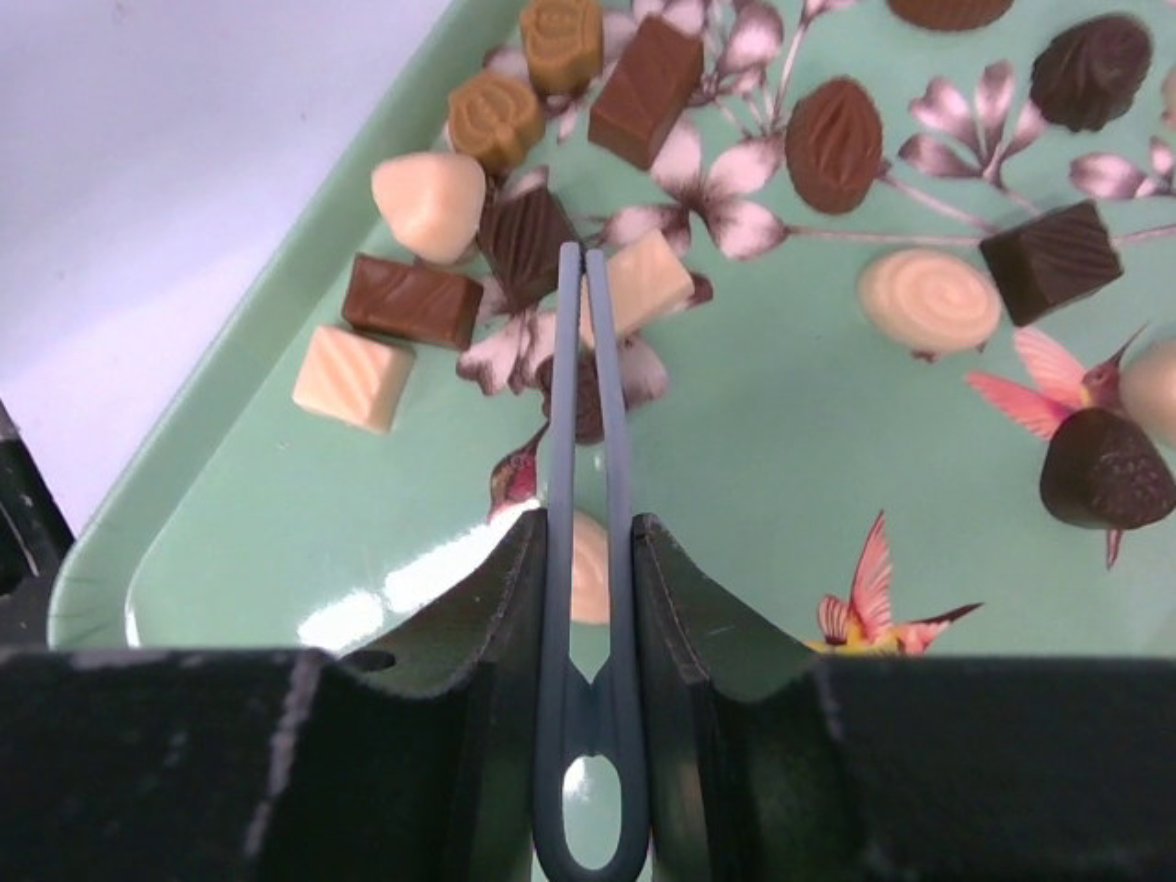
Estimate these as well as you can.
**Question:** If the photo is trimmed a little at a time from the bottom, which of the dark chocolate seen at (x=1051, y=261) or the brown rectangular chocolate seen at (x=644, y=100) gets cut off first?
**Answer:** the dark chocolate

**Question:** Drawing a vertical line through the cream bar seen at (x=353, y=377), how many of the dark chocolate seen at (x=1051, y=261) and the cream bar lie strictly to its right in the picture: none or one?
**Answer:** one

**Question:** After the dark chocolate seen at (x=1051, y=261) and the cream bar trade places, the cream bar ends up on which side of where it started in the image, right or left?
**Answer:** right

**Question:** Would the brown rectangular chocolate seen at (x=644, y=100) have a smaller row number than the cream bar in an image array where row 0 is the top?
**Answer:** yes

